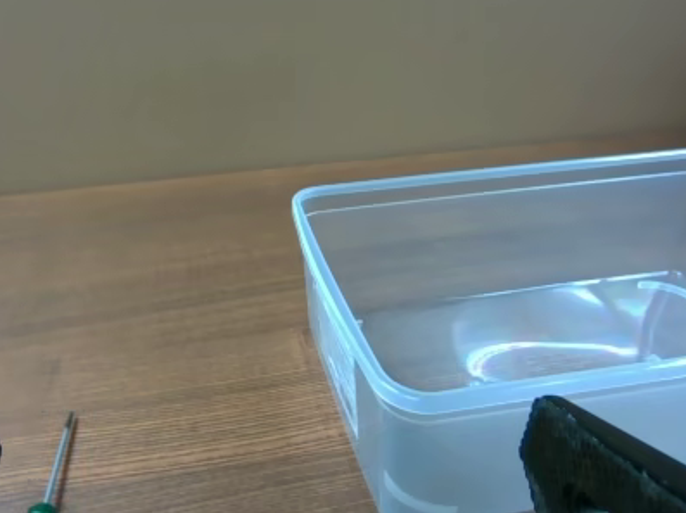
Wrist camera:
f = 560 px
Estimate the left/right move needed to align the gripper with the container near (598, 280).
[1] 0.241 m right [2] 0.241 m left
1
How far away from the viewer does the container sit?
[1] 0.400 m [2] 0.748 m
1
